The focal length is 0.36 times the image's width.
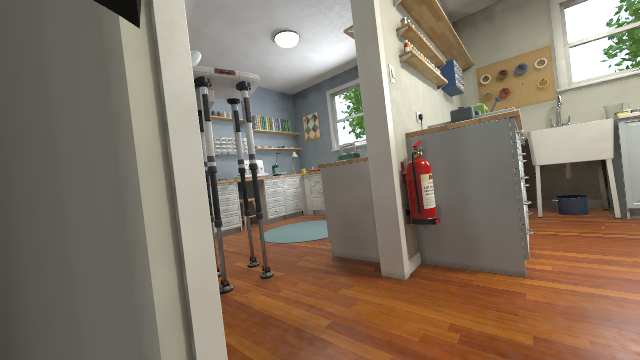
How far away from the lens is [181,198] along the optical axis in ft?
1.79

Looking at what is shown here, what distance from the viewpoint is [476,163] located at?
1.39m

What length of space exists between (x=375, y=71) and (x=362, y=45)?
19.2cm

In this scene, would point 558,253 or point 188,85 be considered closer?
point 188,85

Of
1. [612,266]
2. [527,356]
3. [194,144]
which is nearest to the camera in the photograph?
[194,144]

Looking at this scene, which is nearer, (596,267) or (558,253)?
(596,267)

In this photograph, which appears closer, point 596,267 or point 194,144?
point 194,144

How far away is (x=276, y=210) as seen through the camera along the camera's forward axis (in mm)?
3993

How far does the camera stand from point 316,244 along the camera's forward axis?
2.41 metres

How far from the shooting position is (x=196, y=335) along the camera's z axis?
1.796ft

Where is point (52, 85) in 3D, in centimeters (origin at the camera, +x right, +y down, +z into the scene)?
(-1.6, -0.6, 1.4)

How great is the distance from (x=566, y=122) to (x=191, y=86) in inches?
143.64

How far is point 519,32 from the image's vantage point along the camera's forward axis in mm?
2837

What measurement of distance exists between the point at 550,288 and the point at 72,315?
5.499 feet

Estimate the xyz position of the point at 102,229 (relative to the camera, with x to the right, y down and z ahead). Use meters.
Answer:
(-0.014, 0.003, 0.015)

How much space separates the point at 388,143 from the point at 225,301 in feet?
4.32

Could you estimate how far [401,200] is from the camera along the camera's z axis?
1510 mm

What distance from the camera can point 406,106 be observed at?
1709 mm

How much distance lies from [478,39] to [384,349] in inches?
145.71

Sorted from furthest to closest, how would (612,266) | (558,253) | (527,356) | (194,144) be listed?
(558,253), (612,266), (527,356), (194,144)

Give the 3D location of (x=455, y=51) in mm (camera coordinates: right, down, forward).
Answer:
(1461, -1386, 2637)

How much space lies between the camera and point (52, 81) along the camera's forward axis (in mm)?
14

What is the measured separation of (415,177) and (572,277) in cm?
90.3
